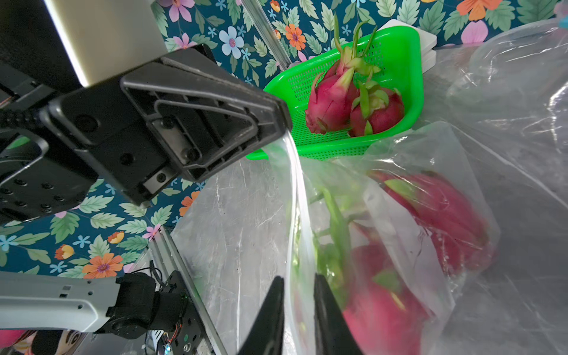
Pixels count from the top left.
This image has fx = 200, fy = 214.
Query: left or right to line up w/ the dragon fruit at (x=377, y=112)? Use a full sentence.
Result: Horizontally, the dragon fruit at (x=377, y=112) is offset from the gripper to the right.
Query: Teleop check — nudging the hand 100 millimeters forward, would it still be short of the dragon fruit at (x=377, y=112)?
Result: yes
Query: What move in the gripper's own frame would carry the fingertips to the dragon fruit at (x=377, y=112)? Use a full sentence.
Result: In gripper coordinates, the offset from the fingertips to the dragon fruit at (x=377, y=112) is 123 millimeters to the right, 30 millimeters up and 241 millimeters forward.
